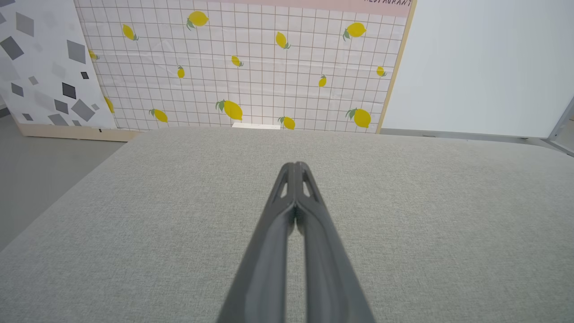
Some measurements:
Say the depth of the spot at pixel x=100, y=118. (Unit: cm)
103.2 cm
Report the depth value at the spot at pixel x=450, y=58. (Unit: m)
1.032 m
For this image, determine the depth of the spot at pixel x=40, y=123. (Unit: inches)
41.4 in
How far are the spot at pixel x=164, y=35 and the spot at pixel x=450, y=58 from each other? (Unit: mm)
1271 mm
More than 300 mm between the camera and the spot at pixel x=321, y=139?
yes
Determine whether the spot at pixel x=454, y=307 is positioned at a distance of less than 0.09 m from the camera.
no
